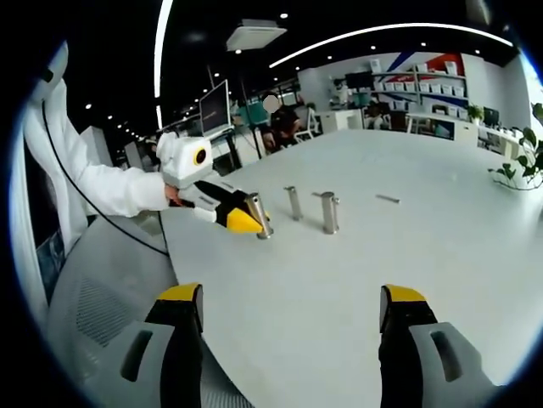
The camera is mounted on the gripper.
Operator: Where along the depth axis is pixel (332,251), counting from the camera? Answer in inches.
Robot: 9.6 in
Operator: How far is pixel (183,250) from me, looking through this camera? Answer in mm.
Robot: 322 mm
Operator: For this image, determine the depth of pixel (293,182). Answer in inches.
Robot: 19.1 in
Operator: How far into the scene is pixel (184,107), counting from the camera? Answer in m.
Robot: 3.916 m
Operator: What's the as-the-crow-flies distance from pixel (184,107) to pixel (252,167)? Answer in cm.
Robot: 490.7 cm
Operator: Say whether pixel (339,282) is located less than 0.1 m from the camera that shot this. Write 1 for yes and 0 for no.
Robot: 0
